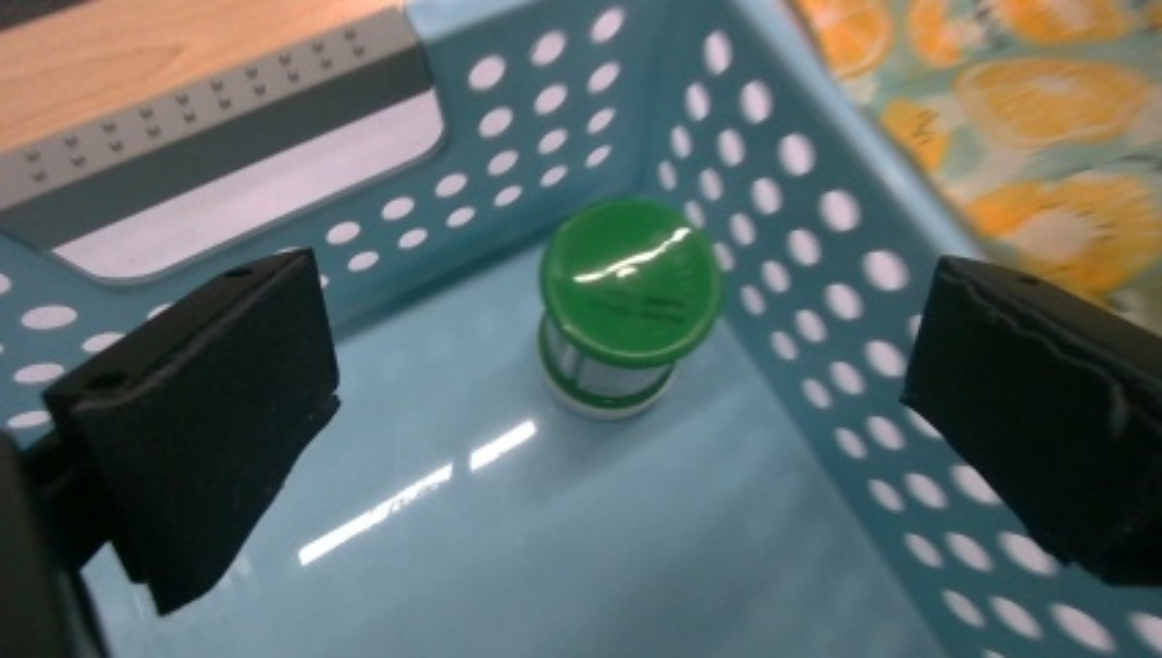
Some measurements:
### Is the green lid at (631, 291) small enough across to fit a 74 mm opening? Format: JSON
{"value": true}

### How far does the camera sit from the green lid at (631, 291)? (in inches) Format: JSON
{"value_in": 5.0}

